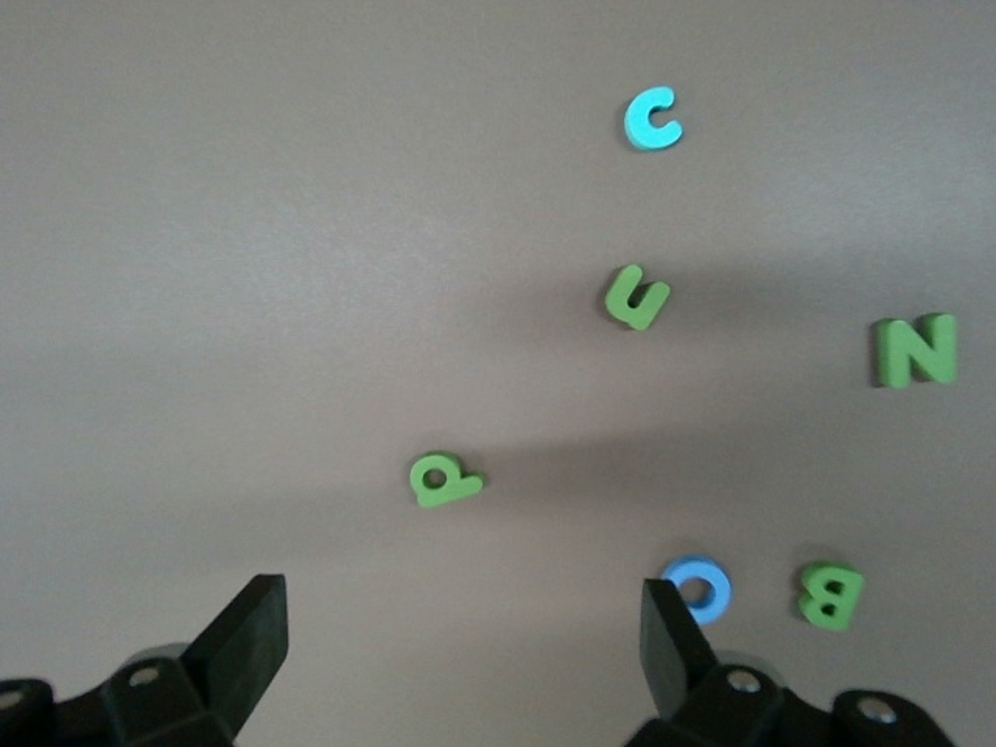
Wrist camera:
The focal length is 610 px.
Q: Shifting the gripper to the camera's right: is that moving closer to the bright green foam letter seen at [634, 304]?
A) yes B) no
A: A)
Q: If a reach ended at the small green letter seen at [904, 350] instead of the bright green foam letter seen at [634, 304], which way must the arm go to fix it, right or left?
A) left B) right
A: A)
